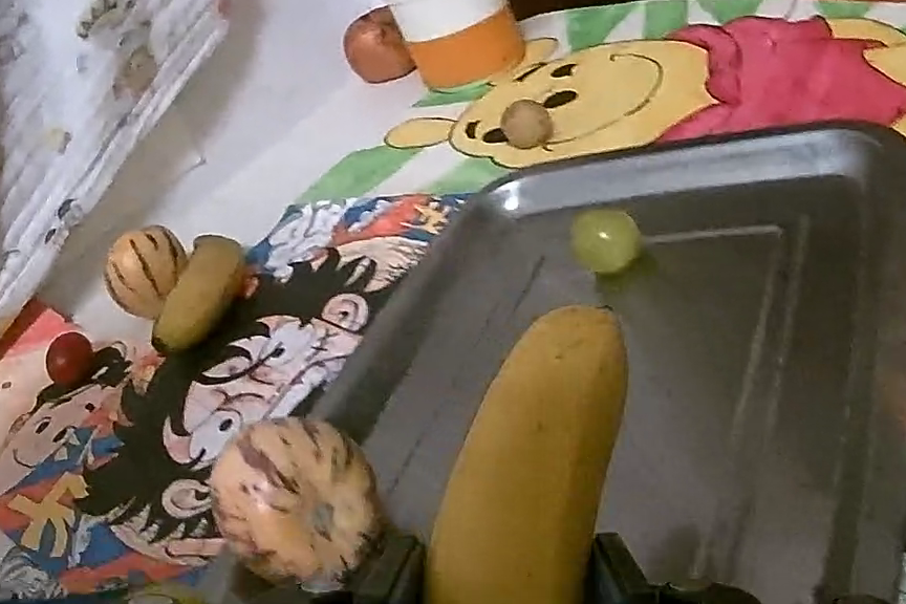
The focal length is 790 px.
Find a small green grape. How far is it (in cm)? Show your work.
Location: (605, 241)
Edge pixels: (571, 245), (641, 241)
Size in pixels = √((641 − 571)² + (245 − 241)²) = 70 px
Physical size ≈ 2.6 cm
Distance = focal length × physical size / size in pixels = 790 × 2.6 / 70 = 29.3 cm
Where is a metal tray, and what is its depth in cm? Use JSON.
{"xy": [760, 325], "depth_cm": 24.6}
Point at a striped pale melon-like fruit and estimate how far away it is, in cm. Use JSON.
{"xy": [296, 503], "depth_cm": 21.2}
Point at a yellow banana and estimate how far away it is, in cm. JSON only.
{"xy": [530, 482], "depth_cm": 14.0}
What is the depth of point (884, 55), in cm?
37.7
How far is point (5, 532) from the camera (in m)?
0.312
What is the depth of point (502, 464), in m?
0.143
